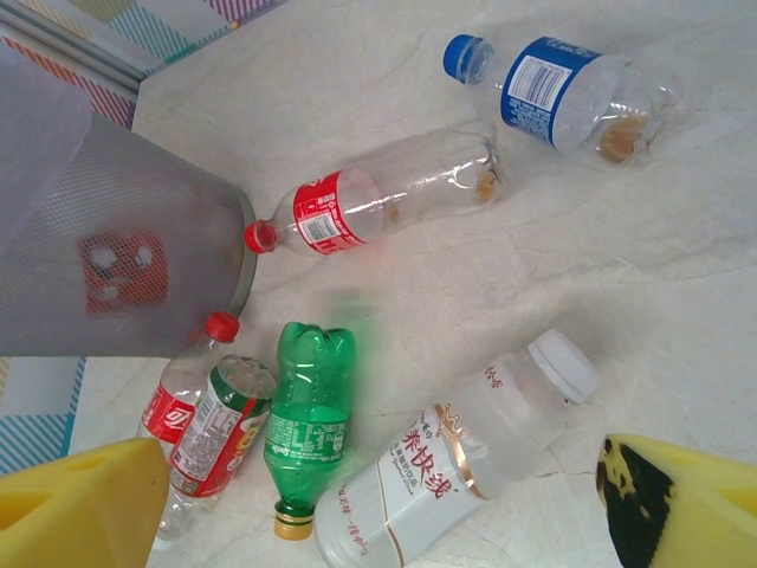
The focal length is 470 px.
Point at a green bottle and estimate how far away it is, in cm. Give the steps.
Location: (310, 414)
Endpoints: (294, 526), (321, 327)
Size in pixels = sqrt((321 - 294)^2 + (526 - 327)^2) = 201 px
Actual size ≈ 14.7 cm
Depth = focal length * actual size / size in pixels = 470 * 14.7 / 201 = 34.4 cm
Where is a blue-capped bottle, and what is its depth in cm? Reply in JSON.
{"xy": [556, 90], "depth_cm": 26.4}
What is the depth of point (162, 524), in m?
0.43
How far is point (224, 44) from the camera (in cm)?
61.3
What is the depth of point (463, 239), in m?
0.35
